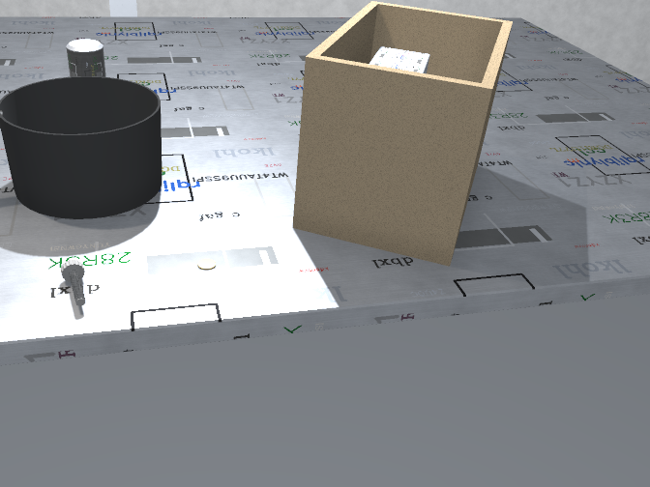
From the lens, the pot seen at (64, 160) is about 75.5 cm away.
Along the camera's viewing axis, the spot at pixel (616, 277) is 80.3 cm out.
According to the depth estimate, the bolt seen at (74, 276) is 67.8 cm from the camera.
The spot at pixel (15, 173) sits 79.3 cm from the camera.
